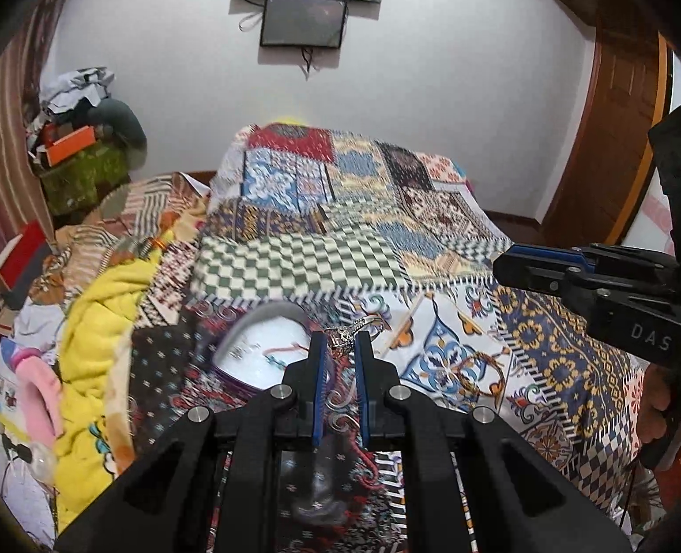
Please estimate how far the spot at pixel (284, 414) lies from the white box at (264, 349). Measure in centimetres. No need to be exact. Don't use digits.
Sixteen centimetres.
How far does the white box at (264, 349) lie from the point of view of this shot, in centimetres? No need to be exact. Don't use digits.
Twenty-three centimetres.
Depth reading at the spot at pixel (284, 414), in centimetres? No need to be exact. Don't use digits.
Seven centimetres.
For this image, determine the depth of the spot at pixel (413, 267). Measure in centimetres. No need to be exact. Don't use digits.
Thirty-five centimetres.
